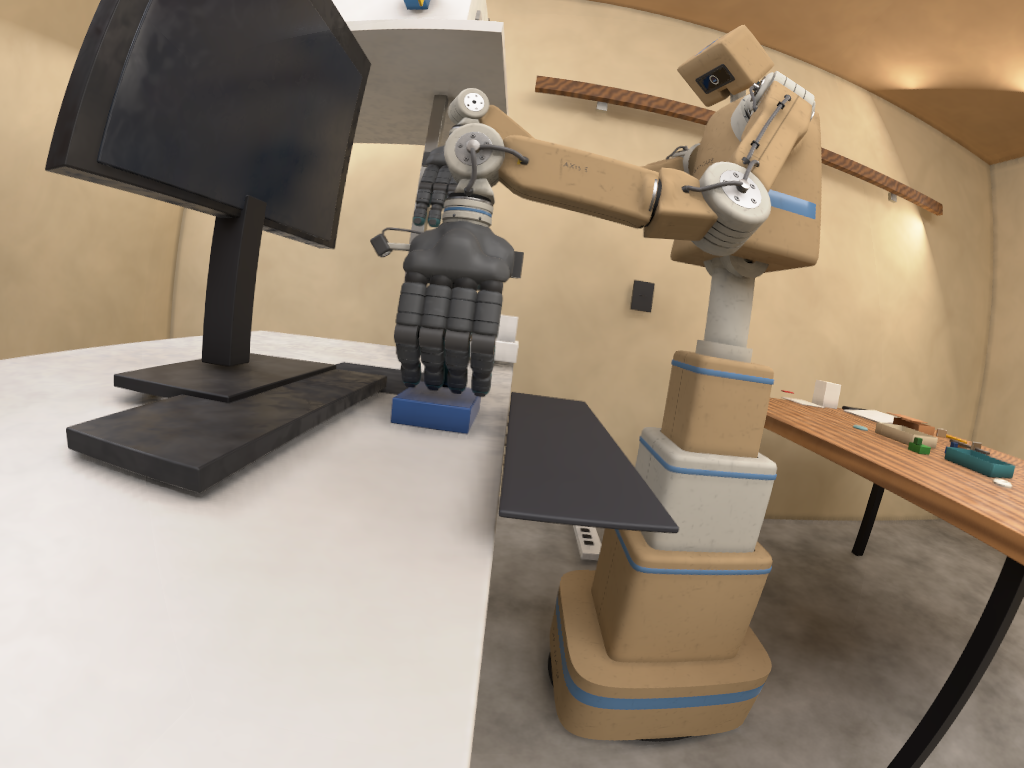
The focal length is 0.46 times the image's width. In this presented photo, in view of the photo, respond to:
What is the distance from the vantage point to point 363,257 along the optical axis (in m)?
2.160

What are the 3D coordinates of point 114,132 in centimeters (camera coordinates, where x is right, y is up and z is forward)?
(-33.7, 21.3, 25.8)

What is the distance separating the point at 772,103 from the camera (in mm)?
569

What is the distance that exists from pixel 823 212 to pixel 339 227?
2567mm

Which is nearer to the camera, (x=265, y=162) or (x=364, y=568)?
(x=364, y=568)

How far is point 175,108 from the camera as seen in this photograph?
0.323 meters

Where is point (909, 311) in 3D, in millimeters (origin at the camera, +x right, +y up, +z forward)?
(2425, 442, 2137)

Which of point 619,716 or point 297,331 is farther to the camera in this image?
point 297,331

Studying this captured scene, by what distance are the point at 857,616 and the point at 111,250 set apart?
3.617m

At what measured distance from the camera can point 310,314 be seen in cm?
220.3

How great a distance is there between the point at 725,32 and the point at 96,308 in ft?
11.689

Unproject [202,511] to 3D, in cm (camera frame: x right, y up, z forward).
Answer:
(-19.0, -7.8, 24.0)

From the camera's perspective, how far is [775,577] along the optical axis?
5.441ft

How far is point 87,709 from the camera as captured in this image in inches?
3.26

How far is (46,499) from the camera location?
0.186 m

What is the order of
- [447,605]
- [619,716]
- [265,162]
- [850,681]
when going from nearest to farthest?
[447,605]
[265,162]
[619,716]
[850,681]

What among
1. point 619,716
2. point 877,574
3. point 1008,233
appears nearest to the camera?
point 619,716

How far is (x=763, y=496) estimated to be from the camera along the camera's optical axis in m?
0.869

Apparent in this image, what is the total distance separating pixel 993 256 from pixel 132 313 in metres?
5.502

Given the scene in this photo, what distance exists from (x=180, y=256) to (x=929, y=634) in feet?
13.171

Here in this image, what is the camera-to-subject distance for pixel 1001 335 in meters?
2.007

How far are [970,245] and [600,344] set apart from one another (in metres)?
2.856

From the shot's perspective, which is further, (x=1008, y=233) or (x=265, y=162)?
(x=1008, y=233)
